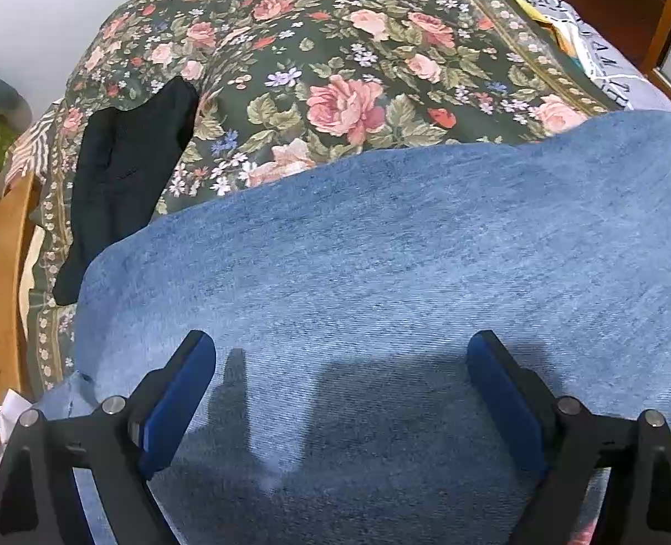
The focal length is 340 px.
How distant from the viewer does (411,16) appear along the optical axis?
27.3cm

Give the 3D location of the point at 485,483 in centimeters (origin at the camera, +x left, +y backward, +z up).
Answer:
(-4.8, -8.8, -7.1)

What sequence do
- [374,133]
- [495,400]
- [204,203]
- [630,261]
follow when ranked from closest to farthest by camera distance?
1. [495,400]
2. [630,261]
3. [204,203]
4. [374,133]

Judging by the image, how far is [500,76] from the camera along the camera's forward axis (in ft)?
0.887

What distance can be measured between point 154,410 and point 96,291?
17.1 centimetres

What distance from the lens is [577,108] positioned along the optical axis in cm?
23.6

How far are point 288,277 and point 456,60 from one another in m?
0.276

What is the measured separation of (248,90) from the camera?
0.751ft

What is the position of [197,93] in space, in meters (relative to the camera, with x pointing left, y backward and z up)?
(0.169, -0.347, 0.213)

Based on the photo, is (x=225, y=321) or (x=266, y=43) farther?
(x=266, y=43)

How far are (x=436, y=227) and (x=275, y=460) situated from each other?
0.121m

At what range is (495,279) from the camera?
0.132 metres

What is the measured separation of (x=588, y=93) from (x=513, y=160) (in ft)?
0.716

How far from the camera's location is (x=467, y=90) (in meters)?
0.261

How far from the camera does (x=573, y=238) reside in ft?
0.437

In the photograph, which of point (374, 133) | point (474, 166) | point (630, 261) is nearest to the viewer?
point (630, 261)

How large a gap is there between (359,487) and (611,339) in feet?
0.371

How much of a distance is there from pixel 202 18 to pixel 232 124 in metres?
0.370

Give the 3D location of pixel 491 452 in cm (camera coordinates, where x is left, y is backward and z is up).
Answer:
(-5.2, -9.5, -6.2)

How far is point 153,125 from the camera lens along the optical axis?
13.77 inches

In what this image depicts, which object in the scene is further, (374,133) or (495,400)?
(374,133)

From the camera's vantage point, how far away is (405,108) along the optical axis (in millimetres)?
228

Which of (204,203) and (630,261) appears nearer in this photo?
(630,261)
